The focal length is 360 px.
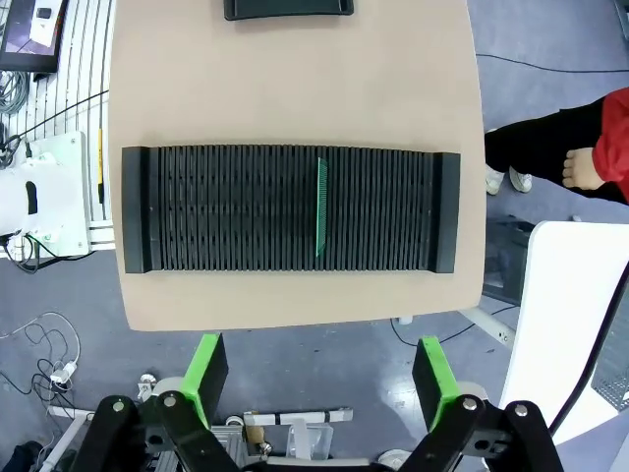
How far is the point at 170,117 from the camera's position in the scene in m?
0.466

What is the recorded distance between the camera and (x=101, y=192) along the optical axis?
59.0 centimetres

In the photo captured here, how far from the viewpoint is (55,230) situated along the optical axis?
0.576 metres

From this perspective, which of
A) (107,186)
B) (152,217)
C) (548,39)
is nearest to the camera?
(152,217)

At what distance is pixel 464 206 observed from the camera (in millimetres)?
536

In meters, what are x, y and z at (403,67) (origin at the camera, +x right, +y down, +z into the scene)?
(0.138, -0.278, 0.488)

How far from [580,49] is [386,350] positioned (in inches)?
80.00

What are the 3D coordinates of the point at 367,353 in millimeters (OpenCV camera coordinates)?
(242, 499, 1565)

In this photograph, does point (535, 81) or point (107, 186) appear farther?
point (535, 81)

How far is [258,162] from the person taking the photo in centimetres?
47.6

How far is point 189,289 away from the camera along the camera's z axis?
511 millimetres

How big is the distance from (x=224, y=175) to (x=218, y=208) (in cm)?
4.8

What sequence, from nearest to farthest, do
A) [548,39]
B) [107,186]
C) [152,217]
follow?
[152,217] < [107,186] < [548,39]

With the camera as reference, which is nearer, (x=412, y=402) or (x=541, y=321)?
(x=541, y=321)

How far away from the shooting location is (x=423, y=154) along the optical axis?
494 millimetres

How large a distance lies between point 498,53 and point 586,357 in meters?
1.405

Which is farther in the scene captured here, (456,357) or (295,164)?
(456,357)

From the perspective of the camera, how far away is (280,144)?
0.491 m

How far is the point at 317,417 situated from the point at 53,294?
4.670 ft

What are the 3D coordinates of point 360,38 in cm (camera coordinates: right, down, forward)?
(7.0, -31.8, 47.3)

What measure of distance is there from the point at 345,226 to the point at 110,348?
1.470m

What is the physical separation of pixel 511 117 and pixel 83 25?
1687 mm

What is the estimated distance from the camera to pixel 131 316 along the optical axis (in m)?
0.510
